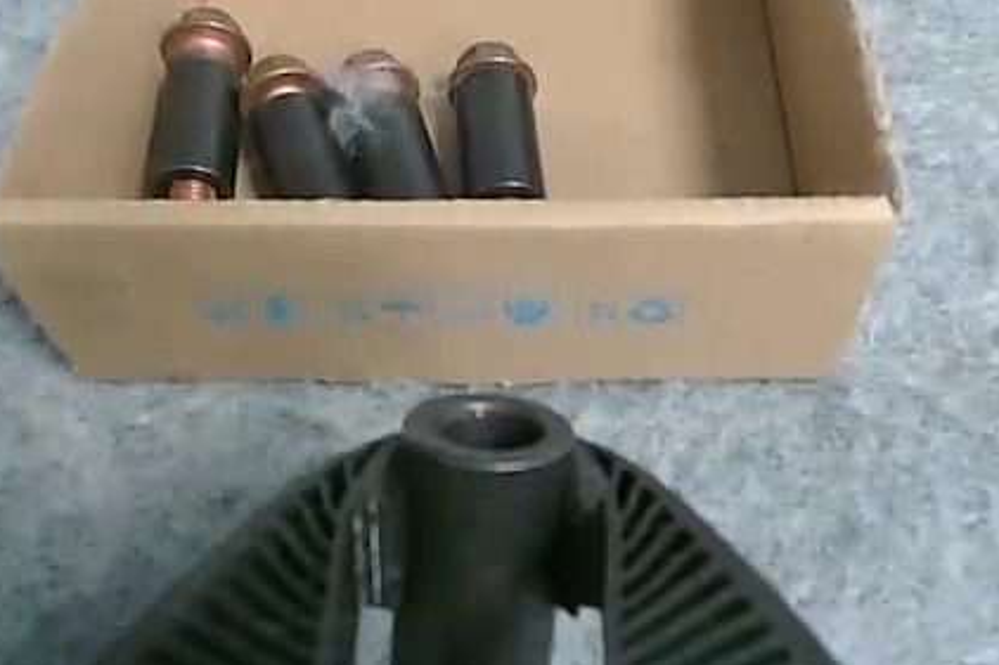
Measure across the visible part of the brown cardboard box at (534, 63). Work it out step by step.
Actual size: about 15.3 cm
Edge pixels: (38, 72), (869, 58)
Size in the image = sqrt((869 - 38)^2 + (72 - 58)^2) = 831 px
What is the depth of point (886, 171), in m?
0.177
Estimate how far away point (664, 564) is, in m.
0.106
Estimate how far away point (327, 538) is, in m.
0.107
